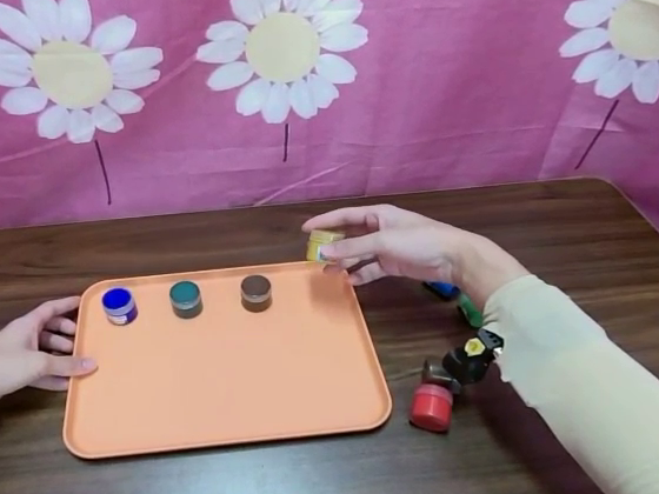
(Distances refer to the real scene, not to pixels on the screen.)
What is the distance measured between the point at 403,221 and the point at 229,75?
0.876 feet

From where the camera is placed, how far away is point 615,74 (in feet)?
2.226

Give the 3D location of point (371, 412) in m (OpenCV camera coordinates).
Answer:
(0.036, 0.167, 0.516)

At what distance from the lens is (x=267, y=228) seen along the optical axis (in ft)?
2.275

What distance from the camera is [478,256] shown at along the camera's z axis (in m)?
0.488

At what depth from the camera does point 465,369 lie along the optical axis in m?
0.485

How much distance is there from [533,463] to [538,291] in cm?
17.4

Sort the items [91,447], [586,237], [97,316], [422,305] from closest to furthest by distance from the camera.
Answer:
[91,447]
[97,316]
[422,305]
[586,237]

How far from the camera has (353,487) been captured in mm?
483

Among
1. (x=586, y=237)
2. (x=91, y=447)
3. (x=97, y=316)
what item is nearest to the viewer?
(x=91, y=447)

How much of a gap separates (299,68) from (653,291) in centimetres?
47.1

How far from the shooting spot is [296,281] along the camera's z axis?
62.0 cm

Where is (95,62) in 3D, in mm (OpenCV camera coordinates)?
(-227, -200, 492)

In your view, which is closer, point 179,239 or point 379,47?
point 379,47

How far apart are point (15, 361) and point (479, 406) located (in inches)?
16.73

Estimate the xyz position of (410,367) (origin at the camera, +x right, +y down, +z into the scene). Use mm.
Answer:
(77, 132, 565)

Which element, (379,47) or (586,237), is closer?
(379,47)

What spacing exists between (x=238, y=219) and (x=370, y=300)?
0.208 m

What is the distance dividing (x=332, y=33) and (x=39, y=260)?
450 mm

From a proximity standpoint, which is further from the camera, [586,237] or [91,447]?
[586,237]

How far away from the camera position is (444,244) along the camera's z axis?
1.631 feet

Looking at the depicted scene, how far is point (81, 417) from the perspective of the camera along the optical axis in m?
0.479

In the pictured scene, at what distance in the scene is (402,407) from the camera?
1.735ft
